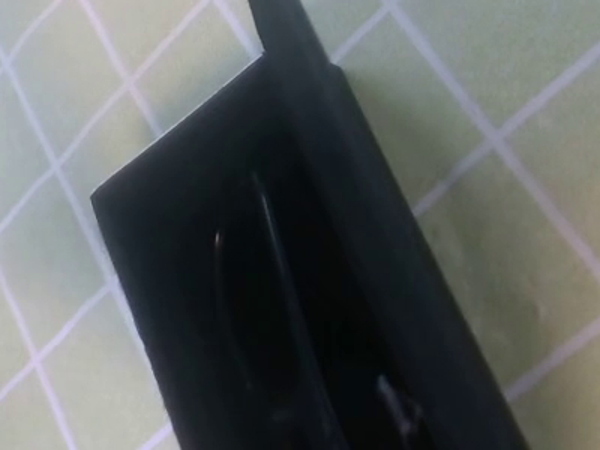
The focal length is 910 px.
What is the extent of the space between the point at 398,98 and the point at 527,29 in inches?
1.43

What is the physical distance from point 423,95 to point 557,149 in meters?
0.04

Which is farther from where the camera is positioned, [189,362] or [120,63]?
[120,63]

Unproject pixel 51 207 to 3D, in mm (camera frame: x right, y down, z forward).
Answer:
(-81, -6, 301)

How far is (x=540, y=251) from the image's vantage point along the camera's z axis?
0.20 metres

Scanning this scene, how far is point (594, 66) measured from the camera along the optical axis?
19.7cm

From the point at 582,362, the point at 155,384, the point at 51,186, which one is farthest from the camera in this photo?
the point at 51,186

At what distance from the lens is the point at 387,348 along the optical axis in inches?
7.11

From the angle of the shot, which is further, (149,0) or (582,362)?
(149,0)

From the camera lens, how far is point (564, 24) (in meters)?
0.20

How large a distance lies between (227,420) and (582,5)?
121 mm

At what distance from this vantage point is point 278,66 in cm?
20.3

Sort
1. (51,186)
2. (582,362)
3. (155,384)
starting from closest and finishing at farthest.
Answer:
(582,362) < (155,384) < (51,186)

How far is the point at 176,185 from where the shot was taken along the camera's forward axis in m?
0.22

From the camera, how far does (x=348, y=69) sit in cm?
23.5

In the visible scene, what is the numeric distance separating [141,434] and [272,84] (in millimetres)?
119

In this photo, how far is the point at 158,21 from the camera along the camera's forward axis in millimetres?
279

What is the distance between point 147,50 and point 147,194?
7.7cm

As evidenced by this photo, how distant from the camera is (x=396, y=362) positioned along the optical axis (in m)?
0.18

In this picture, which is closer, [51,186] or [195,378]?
[195,378]

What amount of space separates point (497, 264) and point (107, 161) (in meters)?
0.14

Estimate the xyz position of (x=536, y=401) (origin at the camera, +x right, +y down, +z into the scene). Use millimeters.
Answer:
(52, 38, 199)

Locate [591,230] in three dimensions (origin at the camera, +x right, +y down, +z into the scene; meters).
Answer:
(0.063, 0.001, 0.194)
